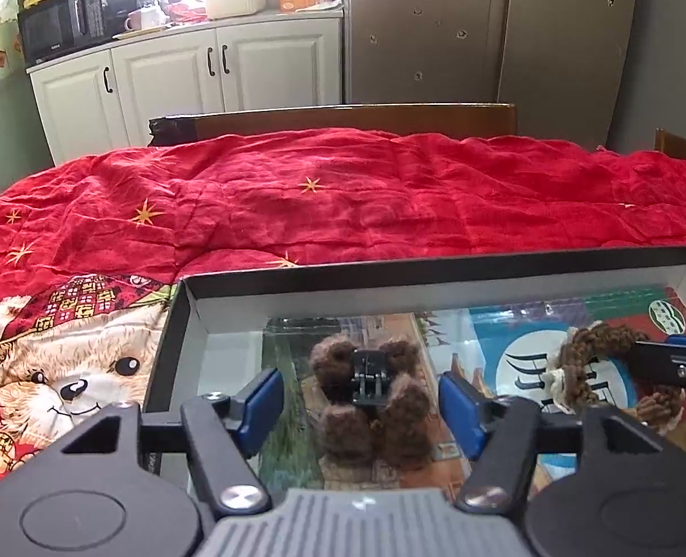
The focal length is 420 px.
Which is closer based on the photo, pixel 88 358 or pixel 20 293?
pixel 88 358

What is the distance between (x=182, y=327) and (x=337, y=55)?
1.443m

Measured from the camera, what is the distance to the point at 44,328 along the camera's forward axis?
0.712 ft

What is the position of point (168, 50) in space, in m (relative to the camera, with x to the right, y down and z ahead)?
(-0.668, -0.856, 1.307)

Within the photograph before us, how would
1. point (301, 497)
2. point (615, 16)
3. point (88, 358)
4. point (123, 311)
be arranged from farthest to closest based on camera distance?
point (615, 16) → point (123, 311) → point (88, 358) → point (301, 497)

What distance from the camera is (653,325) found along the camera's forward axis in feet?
0.648

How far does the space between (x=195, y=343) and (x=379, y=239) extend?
139 millimetres

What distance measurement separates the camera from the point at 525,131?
1.185 m

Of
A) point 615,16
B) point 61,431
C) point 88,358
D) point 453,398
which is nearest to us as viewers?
point 453,398

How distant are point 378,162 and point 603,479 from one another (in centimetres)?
31.7

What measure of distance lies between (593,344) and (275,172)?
0.886ft

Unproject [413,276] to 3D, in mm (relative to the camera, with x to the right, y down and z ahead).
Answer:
(34, -1, 202)

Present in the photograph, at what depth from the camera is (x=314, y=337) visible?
20.0 cm

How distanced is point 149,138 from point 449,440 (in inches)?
68.60

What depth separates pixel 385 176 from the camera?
13.18 inches

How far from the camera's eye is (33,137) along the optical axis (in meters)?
1.494

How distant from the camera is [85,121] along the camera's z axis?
4.777ft

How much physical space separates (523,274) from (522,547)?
0.590ft

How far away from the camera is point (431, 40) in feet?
3.352

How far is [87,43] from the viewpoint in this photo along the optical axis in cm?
124.0

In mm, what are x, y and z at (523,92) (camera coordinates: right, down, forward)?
(550, -576, 1106)

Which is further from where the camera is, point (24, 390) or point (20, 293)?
point (20, 293)

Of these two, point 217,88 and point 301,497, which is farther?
point 217,88
